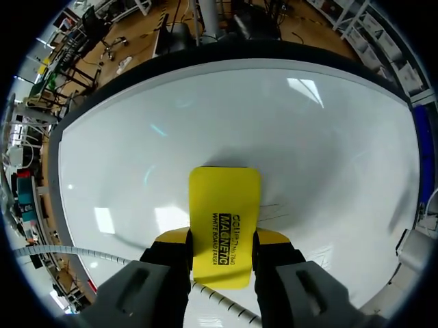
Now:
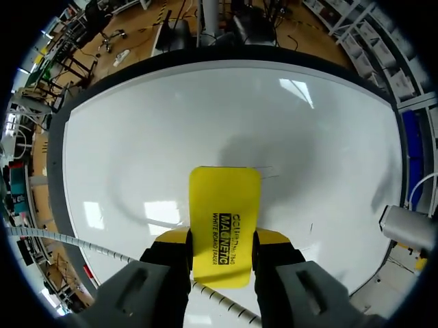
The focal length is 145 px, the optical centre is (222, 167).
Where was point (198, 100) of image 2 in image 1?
[180, 118]
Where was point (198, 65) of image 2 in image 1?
[181, 72]
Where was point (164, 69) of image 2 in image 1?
[143, 81]
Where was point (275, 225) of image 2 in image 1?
hidden
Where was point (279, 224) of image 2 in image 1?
hidden
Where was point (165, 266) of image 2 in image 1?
on the gripper
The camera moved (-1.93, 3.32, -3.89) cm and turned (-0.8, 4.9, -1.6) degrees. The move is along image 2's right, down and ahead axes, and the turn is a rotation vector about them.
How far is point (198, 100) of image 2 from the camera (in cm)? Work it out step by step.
Match in image 1: (180, 118)
Lens distortion: too large to triangulate
Depth ≈ 16.1 cm
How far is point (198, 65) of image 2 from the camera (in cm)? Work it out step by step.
Match in image 1: (181, 72)
Lens distortion: too large to triangulate
Depth ≈ 16.2 cm
